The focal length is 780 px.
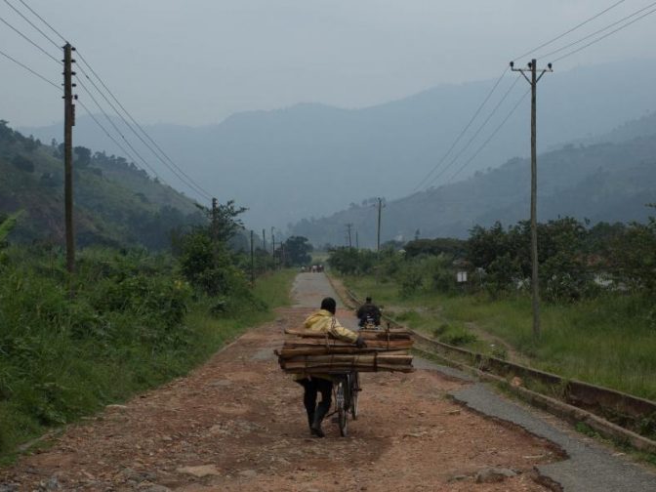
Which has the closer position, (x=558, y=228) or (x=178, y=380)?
(x=178, y=380)

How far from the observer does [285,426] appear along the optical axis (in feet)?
36.2

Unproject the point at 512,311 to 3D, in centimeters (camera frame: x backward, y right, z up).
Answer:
(-2857, 682, -243)

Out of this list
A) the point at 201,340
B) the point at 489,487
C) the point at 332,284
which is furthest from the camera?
the point at 332,284

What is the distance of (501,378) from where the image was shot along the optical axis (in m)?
15.0

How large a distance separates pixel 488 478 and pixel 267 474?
222 cm

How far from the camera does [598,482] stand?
23.5 feet

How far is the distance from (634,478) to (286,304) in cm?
4105

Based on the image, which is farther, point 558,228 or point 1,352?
point 558,228

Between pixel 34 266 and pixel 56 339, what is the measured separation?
21.4ft

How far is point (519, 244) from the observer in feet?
120

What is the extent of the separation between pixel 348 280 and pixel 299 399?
63.8m

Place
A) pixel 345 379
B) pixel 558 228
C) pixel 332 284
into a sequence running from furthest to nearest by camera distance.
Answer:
pixel 332 284
pixel 558 228
pixel 345 379

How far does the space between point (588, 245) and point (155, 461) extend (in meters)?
33.8

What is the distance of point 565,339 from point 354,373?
11027mm

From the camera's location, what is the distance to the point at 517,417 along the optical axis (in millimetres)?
11046

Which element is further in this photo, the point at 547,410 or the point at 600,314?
the point at 600,314

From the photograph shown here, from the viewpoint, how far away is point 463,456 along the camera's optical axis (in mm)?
8673

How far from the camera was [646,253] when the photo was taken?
22.0 metres

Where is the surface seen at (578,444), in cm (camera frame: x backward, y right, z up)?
(-901, 292, -231)

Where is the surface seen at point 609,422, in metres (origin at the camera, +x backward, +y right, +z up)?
(-10.11, 3.68, -2.30)

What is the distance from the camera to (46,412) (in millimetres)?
10087

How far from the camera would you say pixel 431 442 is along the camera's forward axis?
9607 mm
